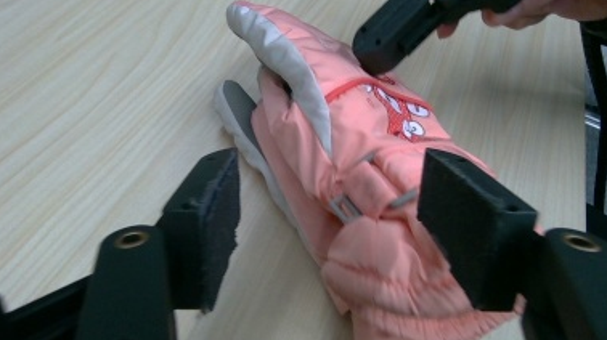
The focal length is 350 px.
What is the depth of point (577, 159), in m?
0.277
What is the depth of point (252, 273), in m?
0.200
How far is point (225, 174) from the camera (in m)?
0.085
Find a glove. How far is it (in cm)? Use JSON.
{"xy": [362, 121], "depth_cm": 17.1}
